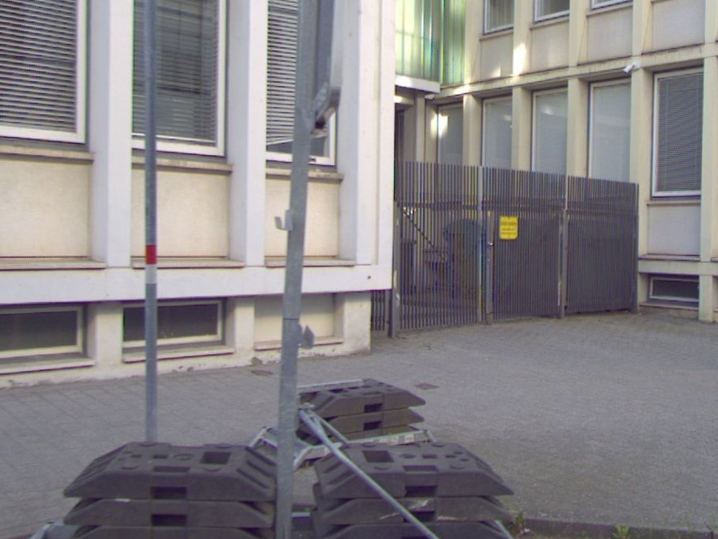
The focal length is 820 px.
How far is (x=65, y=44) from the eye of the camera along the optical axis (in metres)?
6.73

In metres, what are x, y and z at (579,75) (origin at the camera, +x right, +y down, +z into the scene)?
(3.95, -3.34, 14.47)

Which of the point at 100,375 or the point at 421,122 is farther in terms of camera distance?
the point at 421,122

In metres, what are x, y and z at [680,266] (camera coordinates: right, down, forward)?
(5.18, -0.05, 13.05)

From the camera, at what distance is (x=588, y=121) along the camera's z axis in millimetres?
14646

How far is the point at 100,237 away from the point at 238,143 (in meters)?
1.49

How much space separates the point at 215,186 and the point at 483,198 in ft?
14.7

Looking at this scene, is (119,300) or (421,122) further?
(421,122)

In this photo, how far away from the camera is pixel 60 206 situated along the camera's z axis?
668 centimetres

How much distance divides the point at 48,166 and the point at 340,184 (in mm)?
2961

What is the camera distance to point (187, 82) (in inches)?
320

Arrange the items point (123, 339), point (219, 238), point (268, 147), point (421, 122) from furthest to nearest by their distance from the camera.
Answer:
point (421, 122) → point (268, 147) → point (219, 238) → point (123, 339)

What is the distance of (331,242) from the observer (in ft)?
27.7

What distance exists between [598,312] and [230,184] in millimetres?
7289

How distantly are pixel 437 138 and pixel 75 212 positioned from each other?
38.8 feet

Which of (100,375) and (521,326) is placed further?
(521,326)

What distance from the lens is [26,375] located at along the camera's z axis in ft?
21.2

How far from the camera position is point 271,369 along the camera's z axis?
756 centimetres

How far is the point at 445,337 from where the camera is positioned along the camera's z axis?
9800mm

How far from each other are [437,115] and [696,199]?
6274 mm

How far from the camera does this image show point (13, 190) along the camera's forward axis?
6.47 meters

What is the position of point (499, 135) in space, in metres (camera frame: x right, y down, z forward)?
(2.82, -2.58, 16.37)

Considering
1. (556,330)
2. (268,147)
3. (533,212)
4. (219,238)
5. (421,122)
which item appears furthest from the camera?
(421,122)
